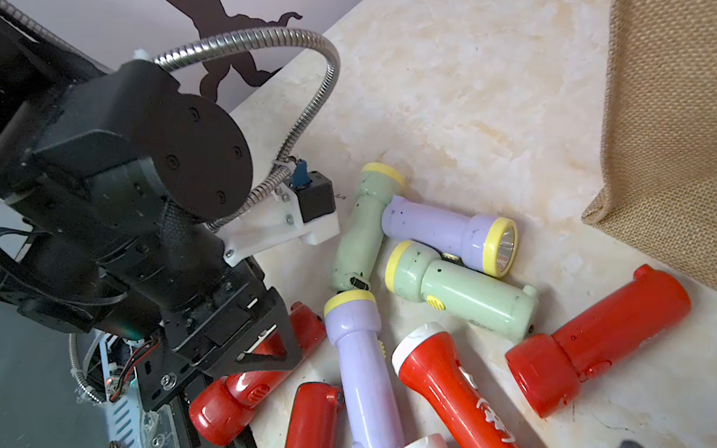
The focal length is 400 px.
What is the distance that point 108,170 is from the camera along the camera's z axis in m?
0.205

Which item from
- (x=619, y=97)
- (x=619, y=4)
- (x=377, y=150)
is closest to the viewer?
(x=619, y=4)

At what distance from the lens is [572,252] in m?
0.301

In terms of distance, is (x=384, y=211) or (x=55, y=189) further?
(x=384, y=211)

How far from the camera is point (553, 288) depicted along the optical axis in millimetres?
294

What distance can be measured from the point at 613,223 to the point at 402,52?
0.358 metres

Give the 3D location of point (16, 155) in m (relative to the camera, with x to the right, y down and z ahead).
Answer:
(-0.155, -0.029, 0.212)

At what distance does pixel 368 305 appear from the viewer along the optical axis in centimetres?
32.7

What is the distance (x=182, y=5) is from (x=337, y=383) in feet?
1.786

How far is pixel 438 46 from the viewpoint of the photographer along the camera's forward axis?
0.510 meters

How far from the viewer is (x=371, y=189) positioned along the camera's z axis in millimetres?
380

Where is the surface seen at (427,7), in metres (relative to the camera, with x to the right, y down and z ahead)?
(0.102, -0.285, 0.567)

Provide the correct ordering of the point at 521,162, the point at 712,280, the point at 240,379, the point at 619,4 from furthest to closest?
the point at 521,162
the point at 240,379
the point at 712,280
the point at 619,4

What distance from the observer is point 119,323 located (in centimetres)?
42.7

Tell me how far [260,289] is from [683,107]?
0.276 meters

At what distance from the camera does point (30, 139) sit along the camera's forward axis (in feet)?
0.691

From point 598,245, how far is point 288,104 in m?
0.448

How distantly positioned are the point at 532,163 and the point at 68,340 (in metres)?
0.579

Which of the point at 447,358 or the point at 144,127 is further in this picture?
the point at 447,358

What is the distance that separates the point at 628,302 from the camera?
0.772 ft

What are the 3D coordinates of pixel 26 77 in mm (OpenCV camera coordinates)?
(-169, -70, 239)

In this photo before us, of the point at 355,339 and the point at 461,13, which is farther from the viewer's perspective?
the point at 461,13

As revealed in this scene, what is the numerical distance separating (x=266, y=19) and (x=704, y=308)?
0.676 meters
